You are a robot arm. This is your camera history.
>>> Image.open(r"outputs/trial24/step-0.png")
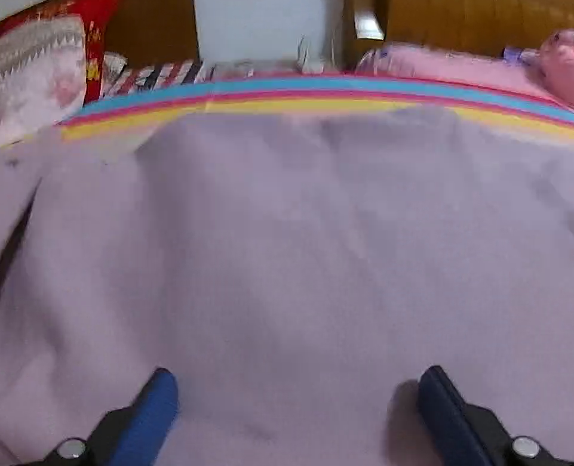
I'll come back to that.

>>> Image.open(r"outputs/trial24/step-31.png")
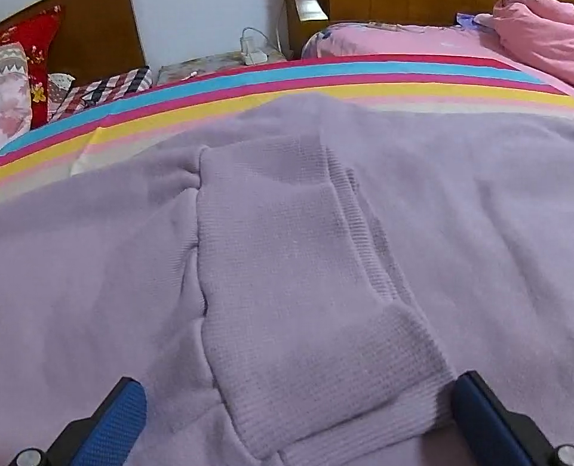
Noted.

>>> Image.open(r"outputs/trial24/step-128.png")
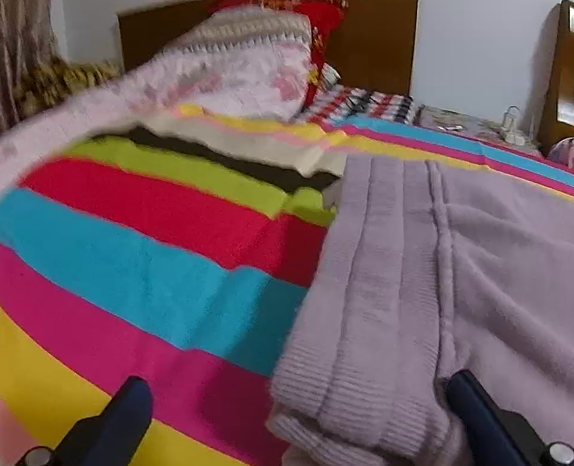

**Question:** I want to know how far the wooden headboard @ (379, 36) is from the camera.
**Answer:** 1358 mm

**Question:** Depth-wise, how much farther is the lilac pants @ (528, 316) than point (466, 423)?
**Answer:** 30 mm

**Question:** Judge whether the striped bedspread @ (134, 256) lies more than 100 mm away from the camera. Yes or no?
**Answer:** Yes

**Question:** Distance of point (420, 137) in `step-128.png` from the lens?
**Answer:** 448 mm

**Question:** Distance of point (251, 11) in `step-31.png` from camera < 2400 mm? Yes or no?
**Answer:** Yes

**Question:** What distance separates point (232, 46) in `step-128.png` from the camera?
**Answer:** 1172 mm

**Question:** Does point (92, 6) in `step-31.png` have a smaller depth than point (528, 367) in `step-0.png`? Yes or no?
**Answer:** No

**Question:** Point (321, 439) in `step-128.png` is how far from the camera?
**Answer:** 91 mm

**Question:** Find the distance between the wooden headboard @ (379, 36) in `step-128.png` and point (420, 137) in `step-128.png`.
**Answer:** 1173 mm

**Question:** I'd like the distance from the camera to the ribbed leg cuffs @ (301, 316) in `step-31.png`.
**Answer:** 114 mm

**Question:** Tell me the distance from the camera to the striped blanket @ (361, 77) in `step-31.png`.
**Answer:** 394 mm

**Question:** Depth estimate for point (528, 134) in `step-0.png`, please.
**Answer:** 334 mm

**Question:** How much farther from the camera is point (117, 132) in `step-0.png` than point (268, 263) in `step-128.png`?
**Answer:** 105 mm

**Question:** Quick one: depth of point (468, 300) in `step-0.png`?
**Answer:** 140 mm

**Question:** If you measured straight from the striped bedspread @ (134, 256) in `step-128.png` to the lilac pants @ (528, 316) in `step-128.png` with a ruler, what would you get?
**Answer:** 222 mm

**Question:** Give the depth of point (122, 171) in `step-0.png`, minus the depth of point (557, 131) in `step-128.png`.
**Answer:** -957 mm

